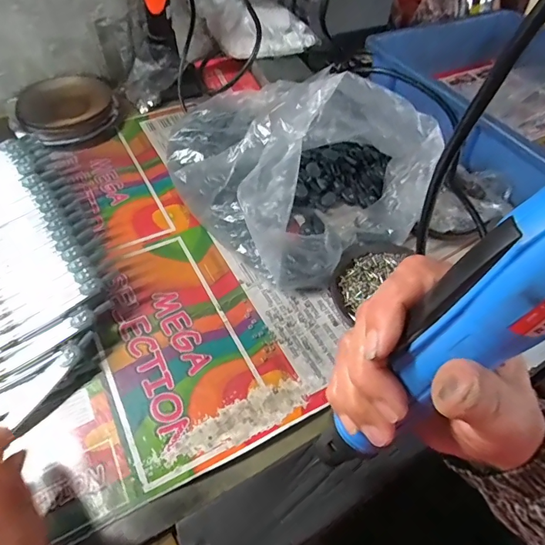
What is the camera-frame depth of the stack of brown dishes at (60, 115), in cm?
55.3
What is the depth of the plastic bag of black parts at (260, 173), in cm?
44.1
